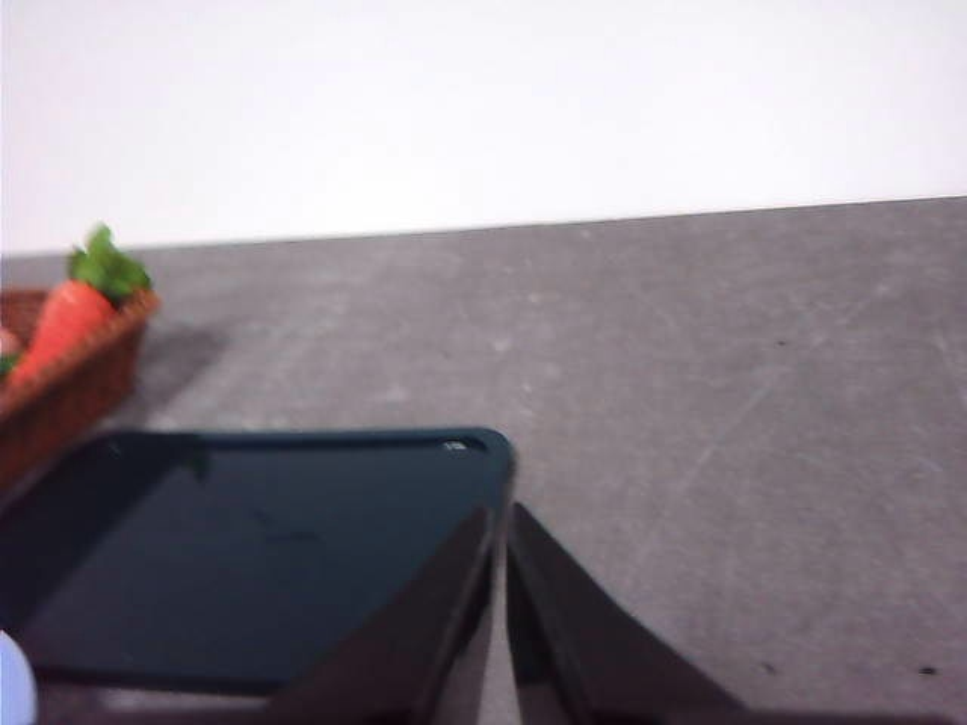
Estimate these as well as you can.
Give me the fingertip distance to the wicker basket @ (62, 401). Give it in centimeters. A rough figure will do. Answer in JSON.
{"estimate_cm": 39}
